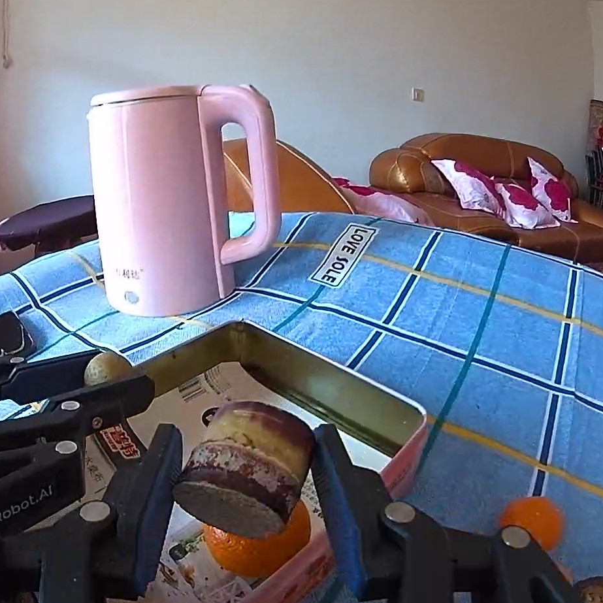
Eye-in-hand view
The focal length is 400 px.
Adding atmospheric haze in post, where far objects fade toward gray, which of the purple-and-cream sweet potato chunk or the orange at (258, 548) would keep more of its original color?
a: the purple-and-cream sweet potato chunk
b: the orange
a
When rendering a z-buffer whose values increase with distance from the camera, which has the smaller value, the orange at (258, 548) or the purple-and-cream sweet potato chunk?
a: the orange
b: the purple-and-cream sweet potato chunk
b
